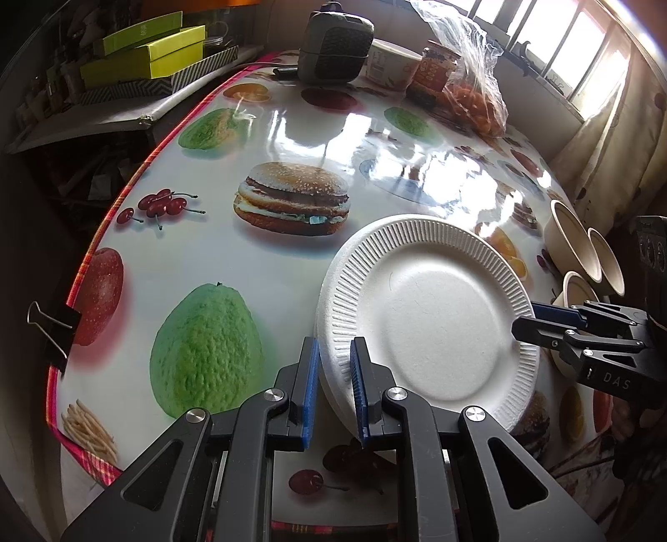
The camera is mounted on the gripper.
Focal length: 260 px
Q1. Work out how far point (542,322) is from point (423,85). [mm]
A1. 429 mm

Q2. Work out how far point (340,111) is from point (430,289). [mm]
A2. 266 mm

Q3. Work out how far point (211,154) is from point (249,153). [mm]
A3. 39 mm

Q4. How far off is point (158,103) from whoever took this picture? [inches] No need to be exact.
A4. 10 in

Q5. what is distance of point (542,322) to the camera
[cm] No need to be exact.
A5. 13 cm

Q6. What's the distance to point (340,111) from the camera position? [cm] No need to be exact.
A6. 29 cm

